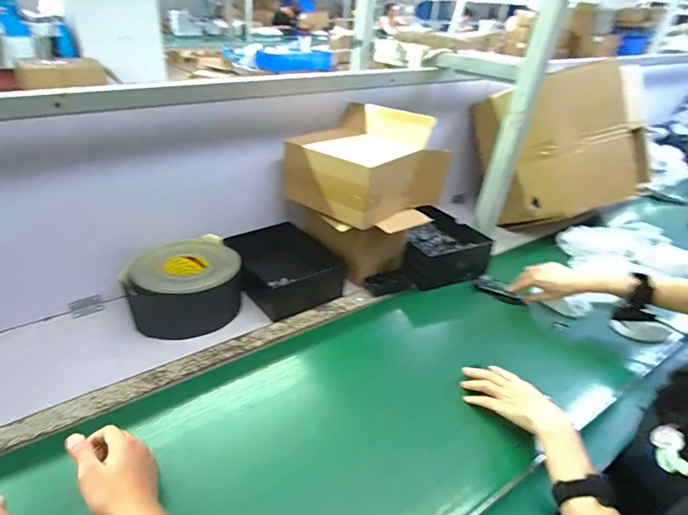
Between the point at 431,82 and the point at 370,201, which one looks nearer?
the point at 370,201

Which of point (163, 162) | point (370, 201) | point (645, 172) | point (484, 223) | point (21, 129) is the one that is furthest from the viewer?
point (645, 172)

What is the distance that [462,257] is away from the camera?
97.6 centimetres

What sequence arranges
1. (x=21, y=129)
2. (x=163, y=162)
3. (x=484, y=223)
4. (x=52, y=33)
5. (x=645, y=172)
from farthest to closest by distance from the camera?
1. (x=52, y=33)
2. (x=645, y=172)
3. (x=484, y=223)
4. (x=163, y=162)
5. (x=21, y=129)

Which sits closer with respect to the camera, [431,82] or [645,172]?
[431,82]

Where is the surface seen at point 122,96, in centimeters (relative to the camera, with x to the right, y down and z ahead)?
(-35.5, -25.7, 64.2)

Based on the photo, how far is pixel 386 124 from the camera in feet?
2.996

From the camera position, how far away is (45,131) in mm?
579

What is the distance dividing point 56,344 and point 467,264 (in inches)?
32.85

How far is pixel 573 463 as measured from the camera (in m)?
0.539

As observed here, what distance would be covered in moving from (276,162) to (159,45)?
6.982 ft

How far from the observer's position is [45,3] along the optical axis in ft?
6.377

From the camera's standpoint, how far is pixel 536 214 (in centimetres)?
120.0

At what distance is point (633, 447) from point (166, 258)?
82.0 cm

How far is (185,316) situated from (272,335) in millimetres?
164

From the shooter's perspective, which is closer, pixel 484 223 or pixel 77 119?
pixel 77 119

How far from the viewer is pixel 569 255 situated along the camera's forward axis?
3.766ft

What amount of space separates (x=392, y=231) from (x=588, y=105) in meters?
0.661

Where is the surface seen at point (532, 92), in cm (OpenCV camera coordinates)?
(37.2, -32.9, 89.9)

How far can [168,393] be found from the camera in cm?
62.1

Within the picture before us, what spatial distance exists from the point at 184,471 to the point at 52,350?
0.288 metres

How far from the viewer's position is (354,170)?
0.777m

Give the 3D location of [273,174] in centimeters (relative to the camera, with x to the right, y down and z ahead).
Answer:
(-15.7, -18.0, 90.8)
